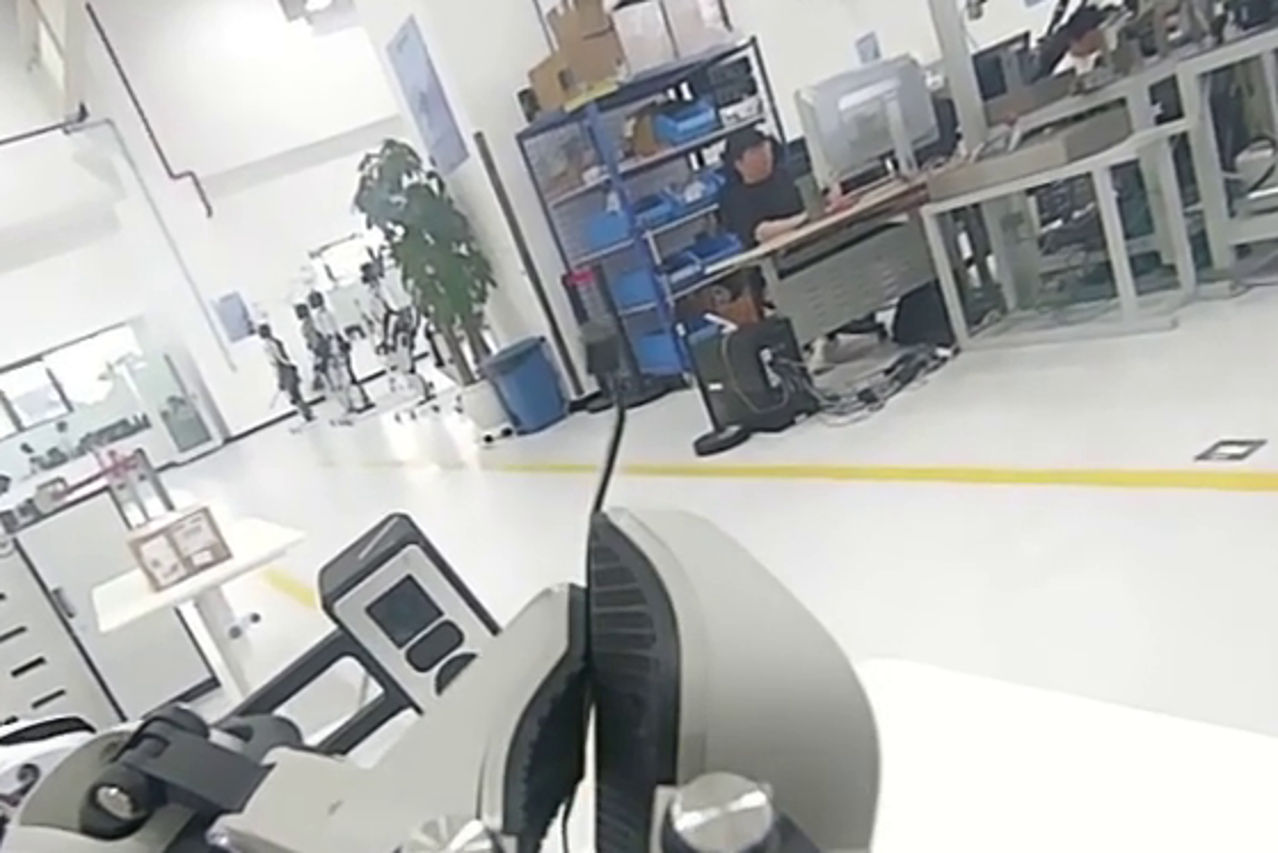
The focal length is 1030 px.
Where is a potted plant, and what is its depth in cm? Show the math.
Pixel: (424, 232)
Endpoints: (375, 150), (491, 348)
Size in the image = sqrt((491 - 375)^2 + (348 - 150)^2) = 229 px
True size: about 118.7 cm
Distance = focal length * true size / size in the image = 1030 * 118.7 / 229 = 533.9 cm
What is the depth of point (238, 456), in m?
6.573
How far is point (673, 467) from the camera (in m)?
4.187
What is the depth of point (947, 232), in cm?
409.1
